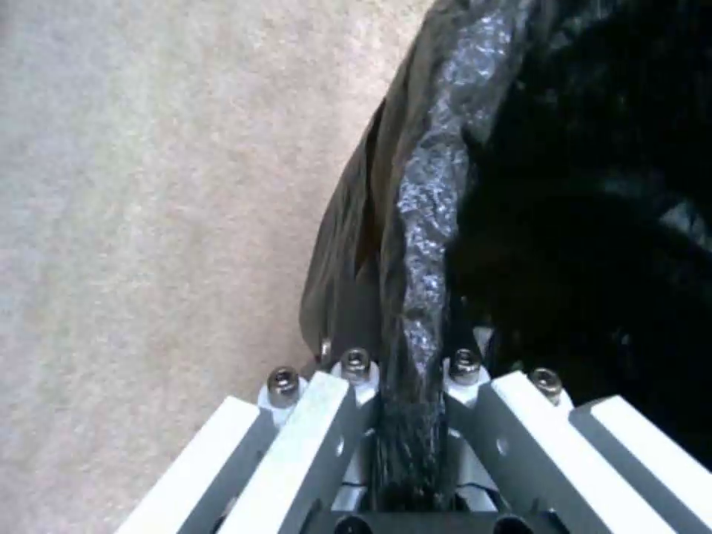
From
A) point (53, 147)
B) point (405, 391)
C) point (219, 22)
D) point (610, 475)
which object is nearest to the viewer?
point (610, 475)

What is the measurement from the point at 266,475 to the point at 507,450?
0.052 meters

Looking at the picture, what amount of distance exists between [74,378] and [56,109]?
0.182 meters

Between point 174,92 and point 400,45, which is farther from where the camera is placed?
point 400,45

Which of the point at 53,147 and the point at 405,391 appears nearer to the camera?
the point at 405,391

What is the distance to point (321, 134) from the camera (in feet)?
1.223

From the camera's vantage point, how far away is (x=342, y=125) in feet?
1.245

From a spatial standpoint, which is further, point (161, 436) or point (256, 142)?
point (256, 142)

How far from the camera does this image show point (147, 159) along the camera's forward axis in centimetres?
33.2

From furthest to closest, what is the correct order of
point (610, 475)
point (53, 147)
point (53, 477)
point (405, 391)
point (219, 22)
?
point (219, 22) → point (53, 147) → point (53, 477) → point (405, 391) → point (610, 475)

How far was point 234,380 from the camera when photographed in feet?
1.026

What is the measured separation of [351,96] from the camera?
388 millimetres

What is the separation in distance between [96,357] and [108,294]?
0.040 metres

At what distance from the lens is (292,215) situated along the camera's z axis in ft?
1.149

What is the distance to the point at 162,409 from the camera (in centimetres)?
29.7

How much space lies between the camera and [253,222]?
0.341 meters

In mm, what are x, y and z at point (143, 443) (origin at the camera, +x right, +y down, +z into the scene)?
(-173, 103, 290)

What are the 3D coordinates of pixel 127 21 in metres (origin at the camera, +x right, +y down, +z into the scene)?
(-0.226, -0.183, 0.352)

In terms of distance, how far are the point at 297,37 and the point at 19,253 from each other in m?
0.291

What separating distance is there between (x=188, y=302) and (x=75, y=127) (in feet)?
0.522

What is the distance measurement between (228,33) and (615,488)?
415mm

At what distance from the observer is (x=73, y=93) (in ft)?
1.079

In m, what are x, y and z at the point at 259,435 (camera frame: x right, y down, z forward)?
(-0.023, 0.029, 0.085)
